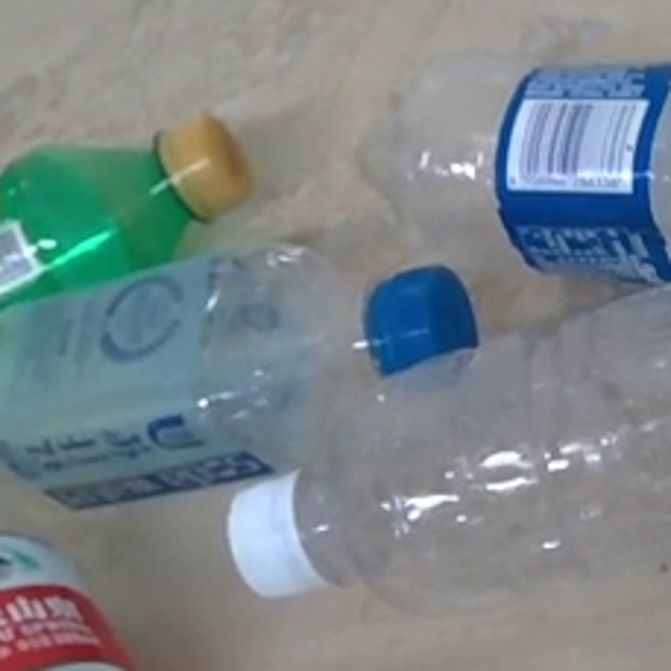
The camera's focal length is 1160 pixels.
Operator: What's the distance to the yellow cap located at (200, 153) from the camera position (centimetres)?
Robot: 36.2 centimetres
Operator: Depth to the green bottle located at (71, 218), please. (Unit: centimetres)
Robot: 36.2 centimetres
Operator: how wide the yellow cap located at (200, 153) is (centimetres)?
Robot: 2.4 centimetres
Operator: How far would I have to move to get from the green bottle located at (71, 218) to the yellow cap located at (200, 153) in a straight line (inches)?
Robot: 1.8 inches
